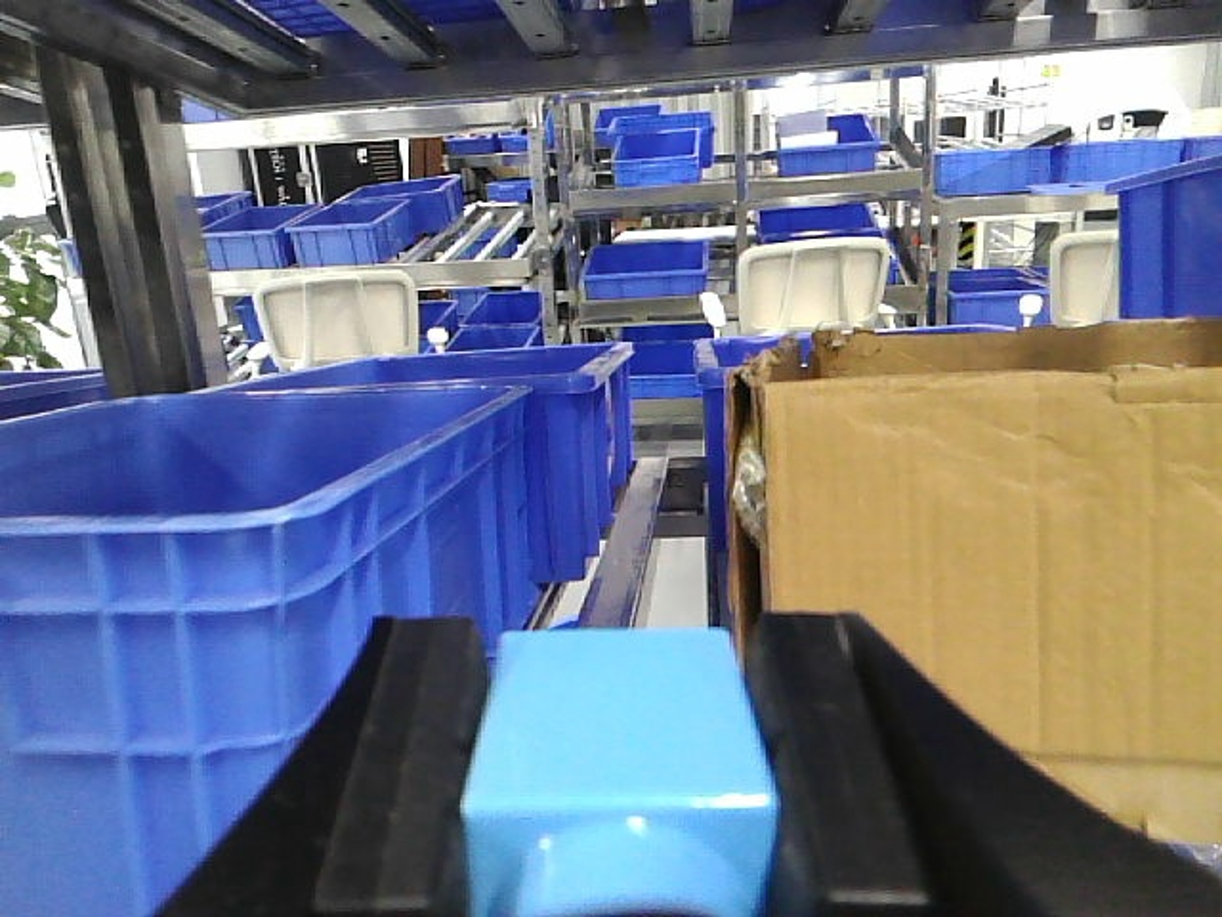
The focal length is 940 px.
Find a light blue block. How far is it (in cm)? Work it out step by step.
Location: (621, 765)
Edge pixels: (470, 772), (768, 772)
Span in pixels = 768 − 470 = 298 px
Actual span ≈ 2.7 cm
Distance from the camera = focal length × actual span ÷ span in pixels = 940 × 2.7 ÷ 298 = 8.5 cm
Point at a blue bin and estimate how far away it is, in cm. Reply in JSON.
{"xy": [249, 554], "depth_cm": 30.8}
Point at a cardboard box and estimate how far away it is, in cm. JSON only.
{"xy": [993, 554], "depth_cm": 38.4}
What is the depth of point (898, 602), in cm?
39.5
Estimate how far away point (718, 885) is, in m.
0.082
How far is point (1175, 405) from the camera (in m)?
0.361
